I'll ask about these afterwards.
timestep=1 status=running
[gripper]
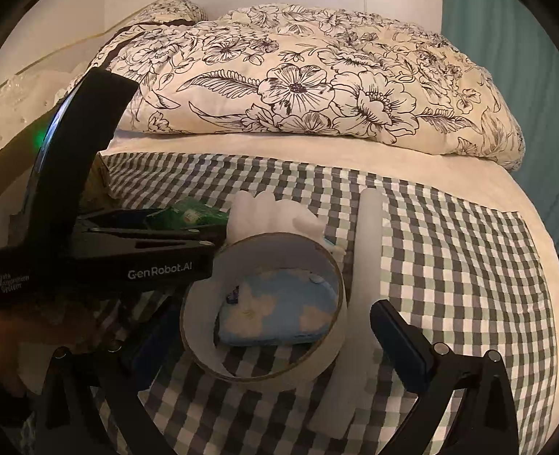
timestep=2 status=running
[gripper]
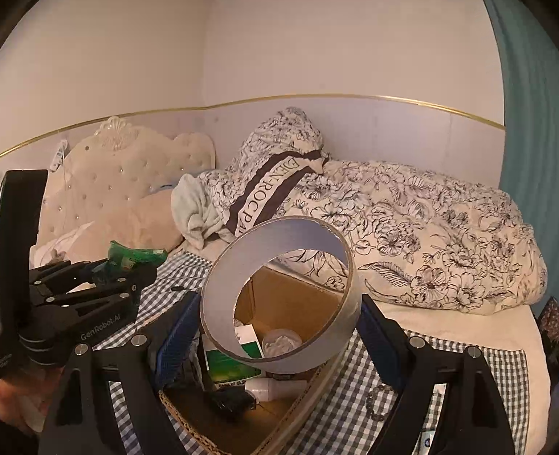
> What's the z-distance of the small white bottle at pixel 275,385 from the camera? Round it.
29 cm
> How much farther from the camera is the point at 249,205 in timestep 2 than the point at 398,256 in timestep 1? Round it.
46 cm
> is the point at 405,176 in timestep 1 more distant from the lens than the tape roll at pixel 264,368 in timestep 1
yes
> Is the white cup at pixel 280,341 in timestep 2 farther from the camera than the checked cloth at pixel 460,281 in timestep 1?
yes
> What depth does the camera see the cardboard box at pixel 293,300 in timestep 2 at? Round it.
38 cm
